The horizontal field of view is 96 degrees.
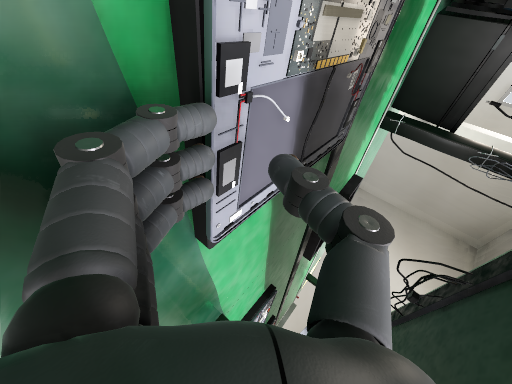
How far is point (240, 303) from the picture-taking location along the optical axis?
52.5 centimetres

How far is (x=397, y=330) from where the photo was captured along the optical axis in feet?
3.656

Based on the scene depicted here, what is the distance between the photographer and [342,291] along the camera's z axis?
0.227 ft

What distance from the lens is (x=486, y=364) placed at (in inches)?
21.72

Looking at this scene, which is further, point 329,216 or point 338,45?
point 338,45

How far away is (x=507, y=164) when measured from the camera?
2.043 ft

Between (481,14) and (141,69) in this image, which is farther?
(481,14)

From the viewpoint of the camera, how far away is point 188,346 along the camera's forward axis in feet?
0.107

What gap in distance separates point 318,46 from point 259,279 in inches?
19.58

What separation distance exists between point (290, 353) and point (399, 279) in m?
4.555

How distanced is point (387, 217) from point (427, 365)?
4217mm

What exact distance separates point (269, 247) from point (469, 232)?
5.093 metres

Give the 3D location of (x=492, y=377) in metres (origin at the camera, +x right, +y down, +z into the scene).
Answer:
(0.529, 0.415, 0.518)

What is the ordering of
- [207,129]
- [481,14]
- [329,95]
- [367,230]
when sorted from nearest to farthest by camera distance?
[367,230] < [207,129] < [329,95] < [481,14]

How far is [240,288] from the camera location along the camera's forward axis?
457mm

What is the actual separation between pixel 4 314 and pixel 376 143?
1.139m

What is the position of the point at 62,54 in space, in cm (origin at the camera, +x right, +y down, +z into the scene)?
(-7.0, -5.0, 8.4)

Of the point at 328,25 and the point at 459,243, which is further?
the point at 459,243

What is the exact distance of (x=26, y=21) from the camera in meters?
0.074

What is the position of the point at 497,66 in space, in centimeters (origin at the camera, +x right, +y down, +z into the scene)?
(59.9, -31.1, 57.4)

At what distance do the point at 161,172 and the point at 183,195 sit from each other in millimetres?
27

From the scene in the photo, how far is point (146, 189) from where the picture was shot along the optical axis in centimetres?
9.5

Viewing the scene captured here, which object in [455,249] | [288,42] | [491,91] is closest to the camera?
[288,42]
